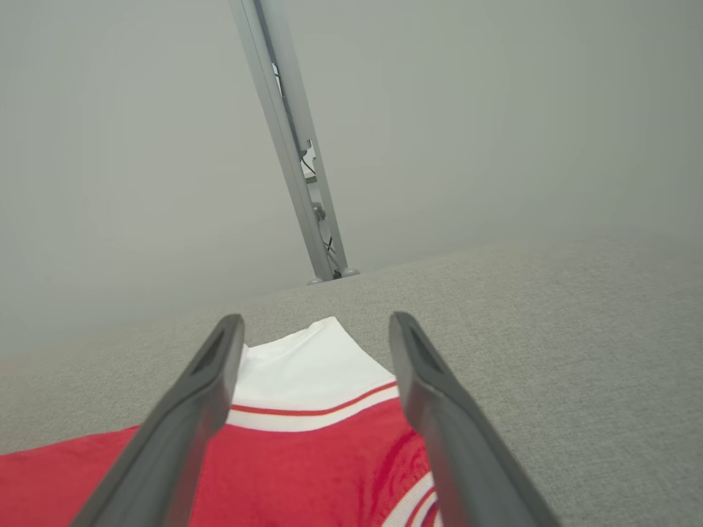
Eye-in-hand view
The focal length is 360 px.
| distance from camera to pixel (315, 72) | 603mm |
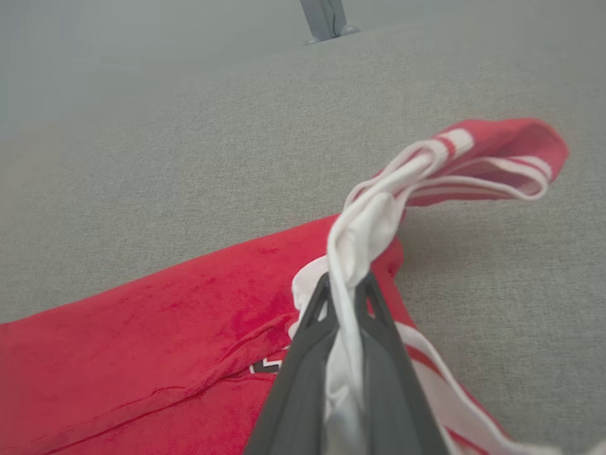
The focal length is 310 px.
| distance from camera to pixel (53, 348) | 229mm |
